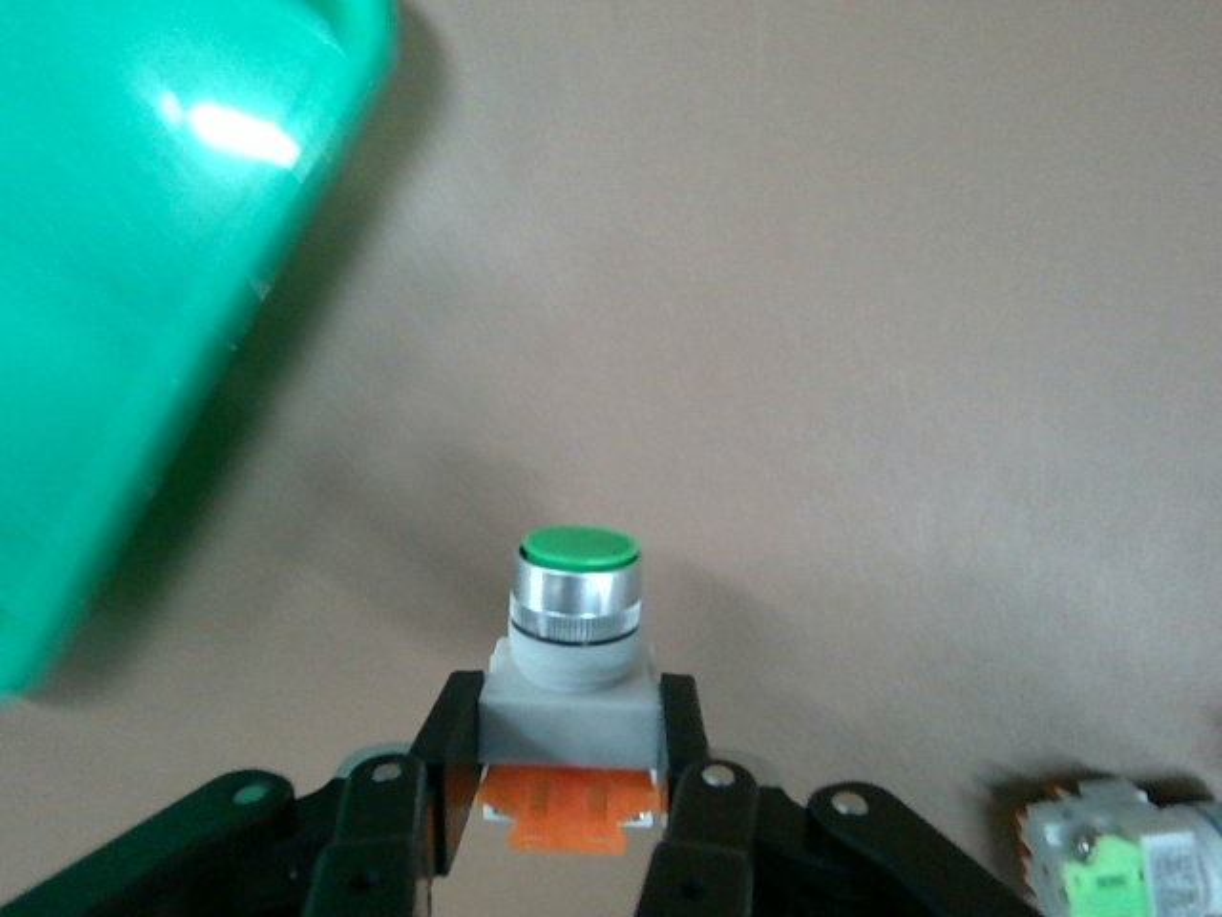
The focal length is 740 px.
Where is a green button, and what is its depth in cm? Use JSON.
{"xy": [575, 549], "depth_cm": 14.5}
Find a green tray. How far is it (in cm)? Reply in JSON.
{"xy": [176, 132], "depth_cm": 22.3}
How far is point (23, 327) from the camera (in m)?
0.230
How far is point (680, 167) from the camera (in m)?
0.215
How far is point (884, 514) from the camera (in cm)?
22.0
